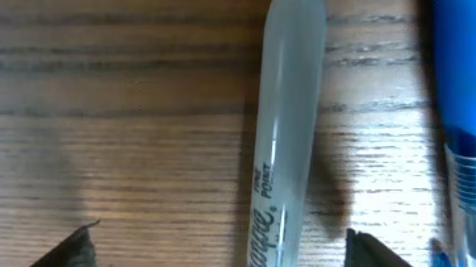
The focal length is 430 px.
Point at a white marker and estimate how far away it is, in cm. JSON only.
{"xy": [296, 21], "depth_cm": 7.7}
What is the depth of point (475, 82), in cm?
7.5
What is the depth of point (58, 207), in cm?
10.3
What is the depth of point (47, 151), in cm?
9.6
